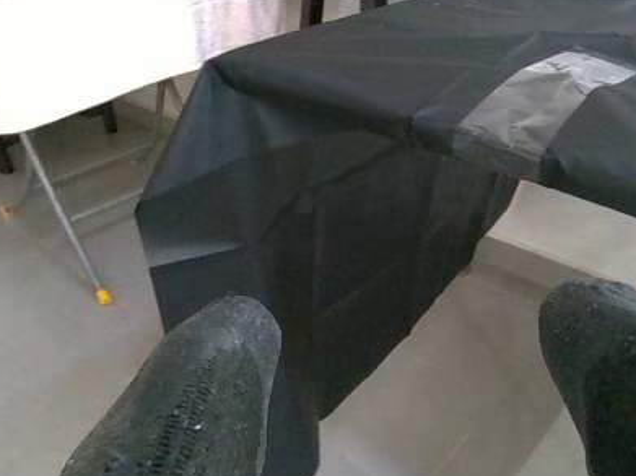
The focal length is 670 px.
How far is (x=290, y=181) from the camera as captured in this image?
1.936 feet

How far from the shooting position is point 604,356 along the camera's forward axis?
0.079 m

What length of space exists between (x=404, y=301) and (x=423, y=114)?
51.3cm

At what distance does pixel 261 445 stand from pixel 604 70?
1.484 ft

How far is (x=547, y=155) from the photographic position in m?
0.359

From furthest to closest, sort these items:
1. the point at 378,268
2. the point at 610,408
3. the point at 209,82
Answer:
the point at 378,268
the point at 209,82
the point at 610,408

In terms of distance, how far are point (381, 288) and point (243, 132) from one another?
1.193 ft

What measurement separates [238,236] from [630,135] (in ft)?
1.112

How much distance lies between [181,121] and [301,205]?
0.460ft

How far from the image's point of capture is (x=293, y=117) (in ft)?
1.669

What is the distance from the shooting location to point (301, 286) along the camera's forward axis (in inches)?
27.30

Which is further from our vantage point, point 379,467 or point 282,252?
point 379,467

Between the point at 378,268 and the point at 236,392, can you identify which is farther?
the point at 378,268

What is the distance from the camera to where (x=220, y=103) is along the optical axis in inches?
21.10

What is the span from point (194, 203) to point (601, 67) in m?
0.336

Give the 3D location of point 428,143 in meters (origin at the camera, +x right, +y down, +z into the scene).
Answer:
(0.070, -0.059, 0.413)

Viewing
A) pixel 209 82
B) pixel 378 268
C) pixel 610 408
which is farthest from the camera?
pixel 378 268

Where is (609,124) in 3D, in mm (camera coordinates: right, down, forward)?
(172, -67, 378)

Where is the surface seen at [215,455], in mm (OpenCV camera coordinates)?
(-11, 23, 71)

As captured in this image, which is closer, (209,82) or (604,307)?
(604,307)

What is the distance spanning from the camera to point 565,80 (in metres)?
0.441

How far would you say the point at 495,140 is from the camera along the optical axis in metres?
0.379

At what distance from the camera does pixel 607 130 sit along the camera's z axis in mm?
369
